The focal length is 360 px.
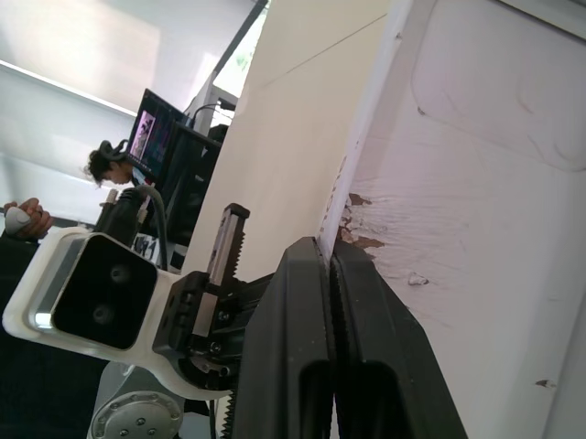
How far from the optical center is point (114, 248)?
6.12 inches

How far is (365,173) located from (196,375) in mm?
119

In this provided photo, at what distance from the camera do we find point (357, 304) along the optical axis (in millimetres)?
67

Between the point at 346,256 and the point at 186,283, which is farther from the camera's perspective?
the point at 186,283

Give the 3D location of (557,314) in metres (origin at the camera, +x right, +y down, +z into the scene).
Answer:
(0.099, 0.035, 0.131)

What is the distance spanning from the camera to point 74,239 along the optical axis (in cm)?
14.4

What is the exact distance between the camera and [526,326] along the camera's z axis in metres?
0.128

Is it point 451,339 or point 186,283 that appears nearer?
point 451,339

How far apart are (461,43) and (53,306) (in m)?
0.174

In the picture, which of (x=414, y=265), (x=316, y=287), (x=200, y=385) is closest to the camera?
(x=316, y=287)

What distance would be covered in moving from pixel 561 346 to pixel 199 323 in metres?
0.141

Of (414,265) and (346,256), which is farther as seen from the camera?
(414,265)

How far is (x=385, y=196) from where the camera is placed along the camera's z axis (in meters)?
0.112

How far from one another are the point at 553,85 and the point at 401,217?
0.251 ft

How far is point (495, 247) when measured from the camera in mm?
124

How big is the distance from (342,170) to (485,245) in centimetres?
6.3

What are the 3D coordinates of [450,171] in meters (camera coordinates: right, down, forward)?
(0.052, -0.015, 0.116)

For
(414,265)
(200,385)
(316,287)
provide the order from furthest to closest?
(200,385), (414,265), (316,287)

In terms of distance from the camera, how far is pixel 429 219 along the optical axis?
115 mm

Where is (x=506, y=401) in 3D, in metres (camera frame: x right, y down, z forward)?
(0.076, 0.064, 0.125)

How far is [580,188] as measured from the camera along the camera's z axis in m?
0.129

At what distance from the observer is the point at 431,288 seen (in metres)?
0.117

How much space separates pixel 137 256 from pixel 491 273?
14.8cm
